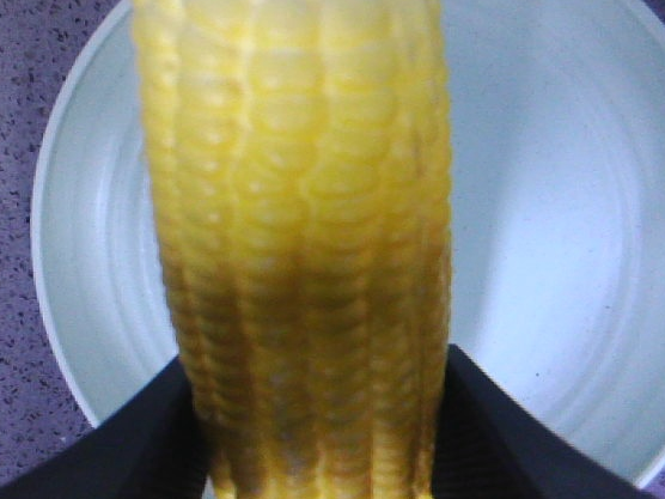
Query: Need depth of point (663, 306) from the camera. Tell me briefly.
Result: Somewhere near 16.8 cm.
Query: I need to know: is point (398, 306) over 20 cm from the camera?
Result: No
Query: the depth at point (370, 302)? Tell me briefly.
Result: Point (370, 302) sits about 7.9 cm away.
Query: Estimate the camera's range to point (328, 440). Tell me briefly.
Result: 8.9 cm from the camera.
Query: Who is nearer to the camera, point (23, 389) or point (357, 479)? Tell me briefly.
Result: Point (357, 479) is closer to the camera.
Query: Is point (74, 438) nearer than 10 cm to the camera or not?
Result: No
